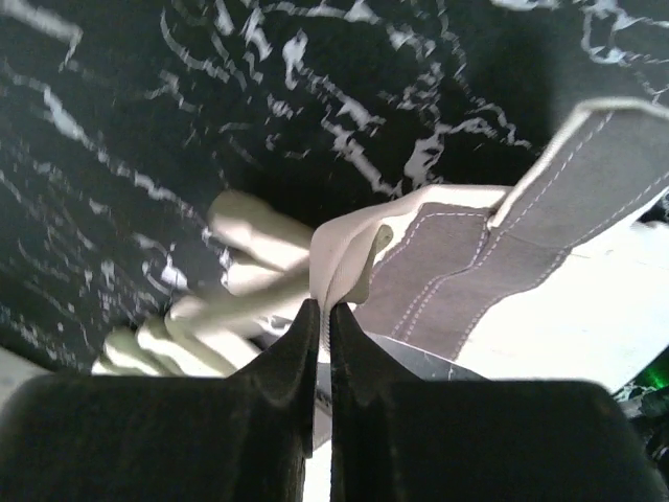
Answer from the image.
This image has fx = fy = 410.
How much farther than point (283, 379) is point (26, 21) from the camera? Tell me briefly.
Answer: 4.9 inches farther.
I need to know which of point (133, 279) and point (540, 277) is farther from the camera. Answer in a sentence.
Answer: It would be point (133, 279).
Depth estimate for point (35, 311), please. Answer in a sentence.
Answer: The camera is 12.1 inches from point (35, 311).
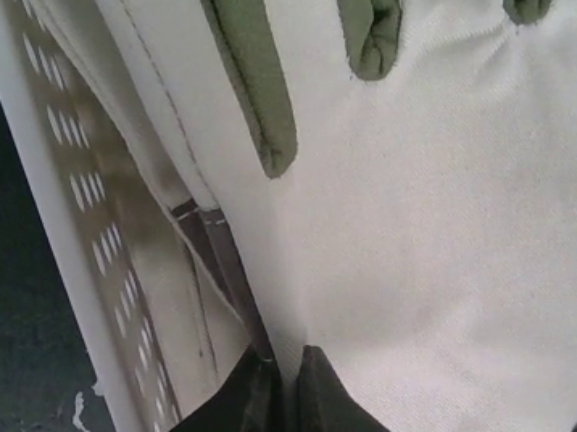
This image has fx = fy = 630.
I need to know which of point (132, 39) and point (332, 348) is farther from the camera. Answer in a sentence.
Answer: It would be point (332, 348).
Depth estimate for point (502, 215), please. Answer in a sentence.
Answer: The camera is 6.4 inches from point (502, 215).
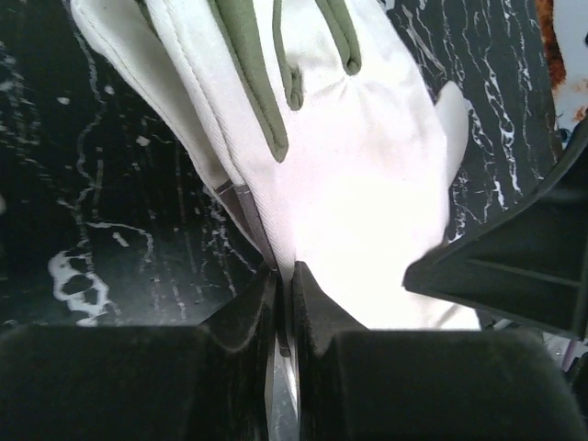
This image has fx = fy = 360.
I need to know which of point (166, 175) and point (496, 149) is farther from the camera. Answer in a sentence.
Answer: It would be point (496, 149).
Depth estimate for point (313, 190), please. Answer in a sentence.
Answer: The camera is 6.7 inches from point (313, 190).
